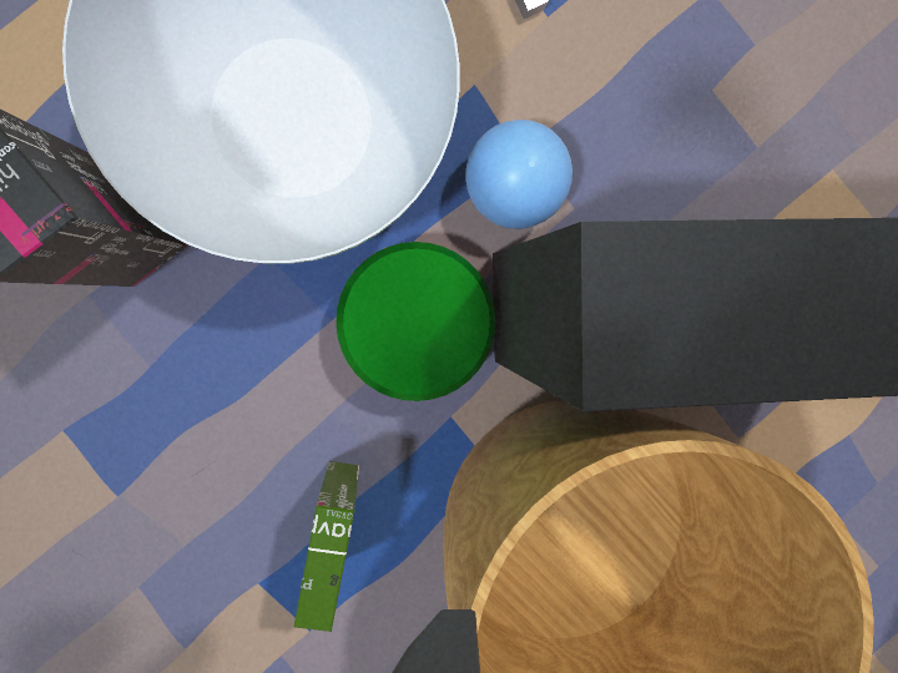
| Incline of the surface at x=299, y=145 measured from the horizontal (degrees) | 0 |
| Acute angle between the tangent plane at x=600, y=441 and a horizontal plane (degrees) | 89 |
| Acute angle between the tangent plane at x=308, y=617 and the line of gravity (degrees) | 90 |
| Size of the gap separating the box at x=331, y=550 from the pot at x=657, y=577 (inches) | 1.9 |
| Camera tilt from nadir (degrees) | 8 |
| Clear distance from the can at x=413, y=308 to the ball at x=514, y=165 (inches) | 1.0 |
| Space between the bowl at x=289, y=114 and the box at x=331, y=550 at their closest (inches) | 4.4 |
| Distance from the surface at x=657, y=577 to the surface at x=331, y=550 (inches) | 8.5 |
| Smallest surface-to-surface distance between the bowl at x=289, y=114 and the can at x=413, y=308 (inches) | 0.5 |
